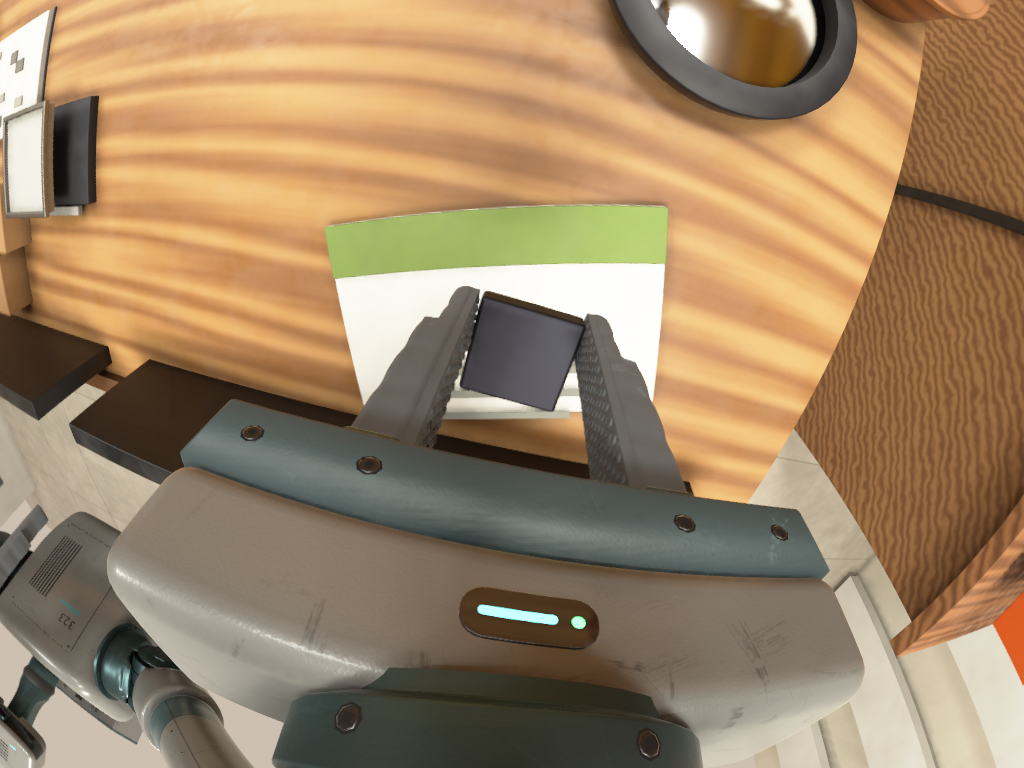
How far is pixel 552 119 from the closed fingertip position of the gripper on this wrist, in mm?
212

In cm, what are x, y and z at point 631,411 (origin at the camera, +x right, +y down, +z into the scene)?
(3.6, 0.8, 12.8)

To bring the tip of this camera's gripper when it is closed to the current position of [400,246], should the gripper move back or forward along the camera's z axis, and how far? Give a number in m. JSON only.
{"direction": "forward", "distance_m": 0.151}

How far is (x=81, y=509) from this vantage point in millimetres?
2343

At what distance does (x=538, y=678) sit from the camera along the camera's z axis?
41 mm

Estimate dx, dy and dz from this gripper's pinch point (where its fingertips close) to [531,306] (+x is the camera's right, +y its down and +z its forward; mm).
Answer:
(1, -6, -11)

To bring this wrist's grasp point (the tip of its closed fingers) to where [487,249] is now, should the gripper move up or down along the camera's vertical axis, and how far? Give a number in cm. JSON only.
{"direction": "up", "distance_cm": 8.4}

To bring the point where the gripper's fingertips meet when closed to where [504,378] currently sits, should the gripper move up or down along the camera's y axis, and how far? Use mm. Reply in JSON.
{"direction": "down", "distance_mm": 26}

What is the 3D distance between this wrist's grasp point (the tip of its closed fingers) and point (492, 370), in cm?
2.8

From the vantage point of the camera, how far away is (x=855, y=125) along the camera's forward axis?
268 millimetres

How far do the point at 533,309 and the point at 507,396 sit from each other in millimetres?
46

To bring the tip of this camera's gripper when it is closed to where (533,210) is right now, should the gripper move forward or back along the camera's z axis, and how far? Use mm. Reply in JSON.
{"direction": "forward", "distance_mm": 130}

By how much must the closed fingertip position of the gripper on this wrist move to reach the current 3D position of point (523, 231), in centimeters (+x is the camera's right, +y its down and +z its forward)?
(0.2, -9.7, 13.9)

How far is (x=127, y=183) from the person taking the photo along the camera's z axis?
33.2 cm

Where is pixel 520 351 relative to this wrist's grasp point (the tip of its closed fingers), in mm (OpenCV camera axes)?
(-4, 14, -5)

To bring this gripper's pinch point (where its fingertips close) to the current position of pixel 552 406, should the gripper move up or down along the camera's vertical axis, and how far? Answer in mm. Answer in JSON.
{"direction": "down", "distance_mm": 40}

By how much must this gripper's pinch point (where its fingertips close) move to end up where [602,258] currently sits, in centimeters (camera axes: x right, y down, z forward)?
(6.8, -7.7, 14.6)

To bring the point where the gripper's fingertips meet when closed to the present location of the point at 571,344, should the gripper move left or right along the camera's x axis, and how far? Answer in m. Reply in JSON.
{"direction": "right", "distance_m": 0.019}

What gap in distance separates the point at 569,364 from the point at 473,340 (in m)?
0.046

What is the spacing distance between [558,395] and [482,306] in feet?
0.188
